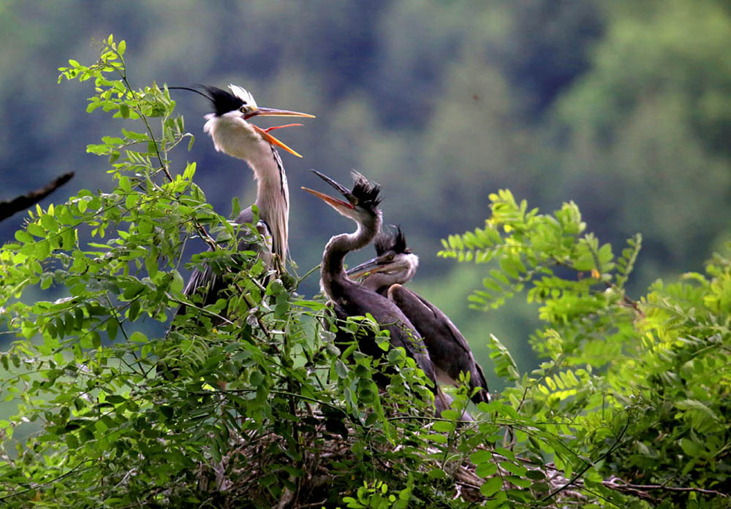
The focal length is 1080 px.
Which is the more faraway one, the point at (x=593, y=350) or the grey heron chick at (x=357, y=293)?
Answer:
grey heron chick at (x=357, y=293)
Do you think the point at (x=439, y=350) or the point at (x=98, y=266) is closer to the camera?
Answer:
point at (x=98, y=266)
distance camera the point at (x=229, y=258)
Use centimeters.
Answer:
118.4
